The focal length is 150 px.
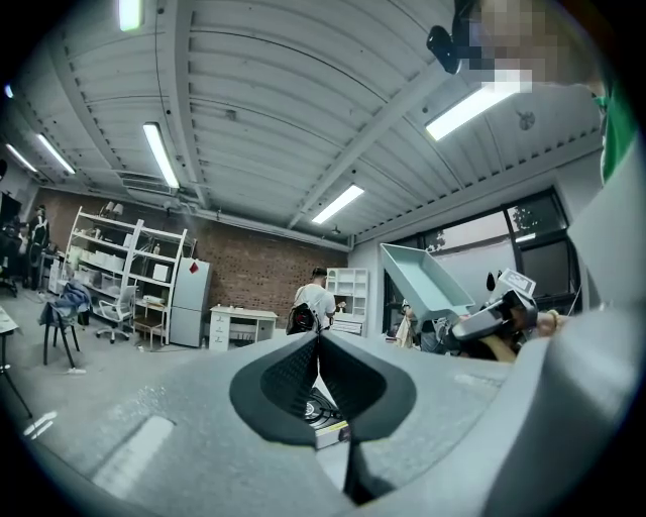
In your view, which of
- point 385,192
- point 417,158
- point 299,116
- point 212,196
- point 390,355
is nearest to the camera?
point 390,355

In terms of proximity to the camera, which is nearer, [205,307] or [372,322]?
[205,307]

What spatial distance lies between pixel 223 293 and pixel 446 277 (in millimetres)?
3596

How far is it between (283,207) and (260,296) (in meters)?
2.02

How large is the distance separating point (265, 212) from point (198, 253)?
176.7cm

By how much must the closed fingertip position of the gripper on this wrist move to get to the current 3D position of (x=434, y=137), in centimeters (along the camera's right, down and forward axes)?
(102.7, -113.2, 87.3)

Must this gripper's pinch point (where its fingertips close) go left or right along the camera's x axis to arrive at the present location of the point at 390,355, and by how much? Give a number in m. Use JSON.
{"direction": "right", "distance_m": 0.036}

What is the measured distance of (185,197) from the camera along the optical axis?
2411mm

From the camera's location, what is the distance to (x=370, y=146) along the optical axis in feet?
5.21

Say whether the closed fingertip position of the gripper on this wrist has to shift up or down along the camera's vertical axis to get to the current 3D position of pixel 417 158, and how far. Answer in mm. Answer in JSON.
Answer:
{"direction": "up", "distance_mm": 1343}

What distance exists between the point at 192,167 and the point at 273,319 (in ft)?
9.65

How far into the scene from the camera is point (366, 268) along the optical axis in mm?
3786

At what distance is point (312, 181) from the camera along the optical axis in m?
2.30

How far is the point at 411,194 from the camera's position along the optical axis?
2277mm

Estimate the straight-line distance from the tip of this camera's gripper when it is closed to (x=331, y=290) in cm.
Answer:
380.1

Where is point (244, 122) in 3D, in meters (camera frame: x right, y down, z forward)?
(-0.869, -1.538, 1.310)

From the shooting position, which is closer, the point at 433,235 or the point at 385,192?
the point at 385,192

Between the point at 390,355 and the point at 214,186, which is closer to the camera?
the point at 390,355

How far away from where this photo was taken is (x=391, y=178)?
2025mm

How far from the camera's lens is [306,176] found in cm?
220.1

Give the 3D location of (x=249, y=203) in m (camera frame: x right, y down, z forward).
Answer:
(-1.518, -1.140, 3.018)

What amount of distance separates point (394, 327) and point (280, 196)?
12.115 feet

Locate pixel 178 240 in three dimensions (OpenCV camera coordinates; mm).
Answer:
(-2762, -303, 2324)

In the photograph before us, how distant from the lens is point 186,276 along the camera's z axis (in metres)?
2.12

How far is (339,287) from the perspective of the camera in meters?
3.77

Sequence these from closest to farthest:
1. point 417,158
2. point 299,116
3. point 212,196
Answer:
point 299,116
point 417,158
point 212,196

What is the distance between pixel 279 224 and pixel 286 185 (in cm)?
158.8
